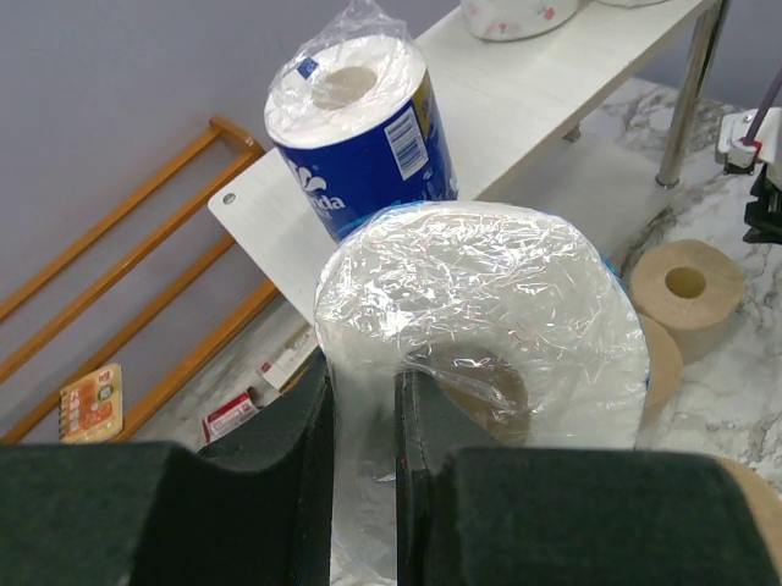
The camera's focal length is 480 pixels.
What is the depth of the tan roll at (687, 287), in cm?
50.7
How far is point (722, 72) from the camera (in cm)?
76.4
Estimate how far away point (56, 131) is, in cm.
48.7
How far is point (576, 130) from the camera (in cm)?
71.2
